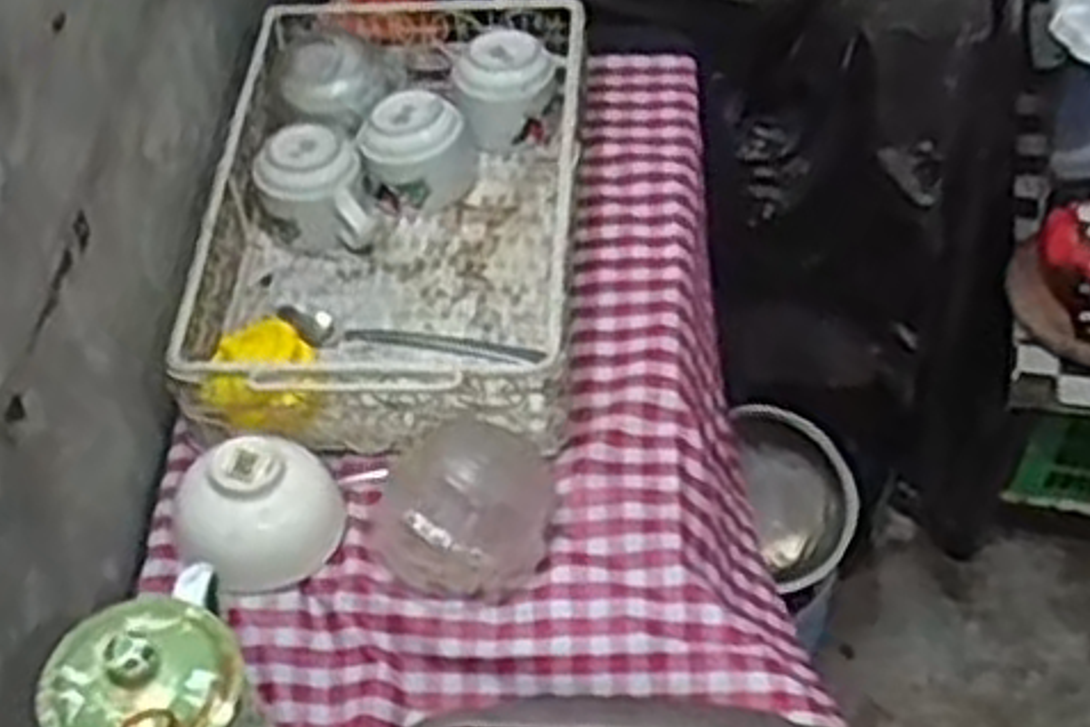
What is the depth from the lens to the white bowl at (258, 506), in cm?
87.8
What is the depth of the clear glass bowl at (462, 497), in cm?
86.0
